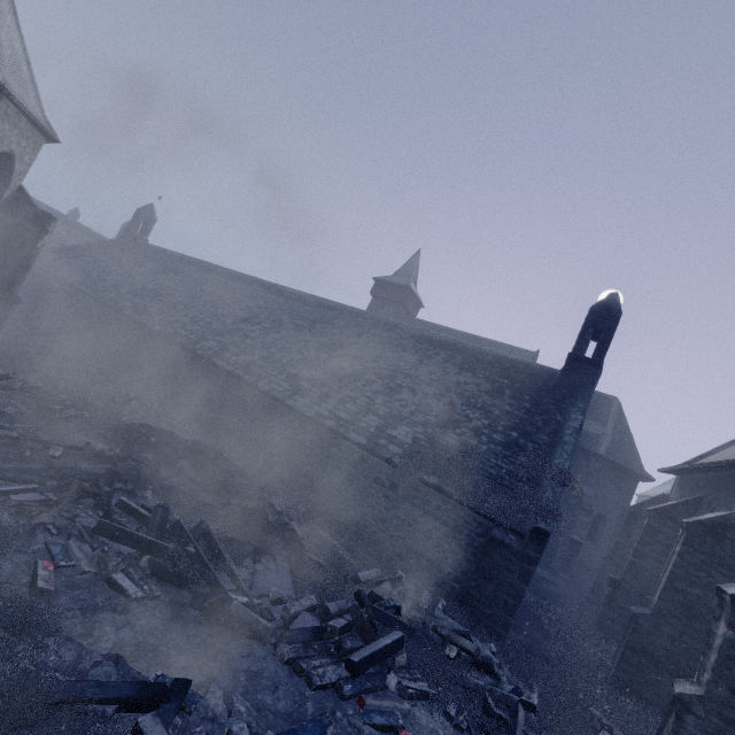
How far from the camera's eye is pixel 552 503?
33.3 feet

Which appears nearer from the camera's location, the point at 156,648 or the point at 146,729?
the point at 146,729

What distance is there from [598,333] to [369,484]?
12.0m

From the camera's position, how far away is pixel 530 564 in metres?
9.27

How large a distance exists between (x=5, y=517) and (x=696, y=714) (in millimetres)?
11649

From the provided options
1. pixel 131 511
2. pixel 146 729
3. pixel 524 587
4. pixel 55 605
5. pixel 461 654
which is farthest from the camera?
pixel 524 587

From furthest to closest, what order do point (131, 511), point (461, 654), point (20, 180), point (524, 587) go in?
1. point (20, 180)
2. point (524, 587)
3. point (461, 654)
4. point (131, 511)

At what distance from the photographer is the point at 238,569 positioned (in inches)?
275

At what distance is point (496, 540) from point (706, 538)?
5438 mm

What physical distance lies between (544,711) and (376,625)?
363 cm

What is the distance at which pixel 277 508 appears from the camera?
10227mm

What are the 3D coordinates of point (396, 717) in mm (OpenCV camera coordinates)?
(449, 5360, 5633)

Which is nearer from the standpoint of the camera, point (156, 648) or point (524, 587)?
point (156, 648)

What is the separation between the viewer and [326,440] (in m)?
13.3

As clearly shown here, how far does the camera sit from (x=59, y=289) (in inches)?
1063

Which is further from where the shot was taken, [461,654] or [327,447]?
[327,447]

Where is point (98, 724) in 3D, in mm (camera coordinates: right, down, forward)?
(-2770, 3667, 3779)

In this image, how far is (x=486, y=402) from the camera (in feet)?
47.4

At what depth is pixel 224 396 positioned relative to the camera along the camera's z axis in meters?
16.3

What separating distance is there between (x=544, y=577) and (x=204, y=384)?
19.3m

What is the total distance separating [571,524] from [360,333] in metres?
16.6

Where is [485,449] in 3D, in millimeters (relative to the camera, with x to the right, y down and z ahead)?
(3934, 2744, 12281)

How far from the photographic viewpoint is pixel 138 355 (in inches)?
793
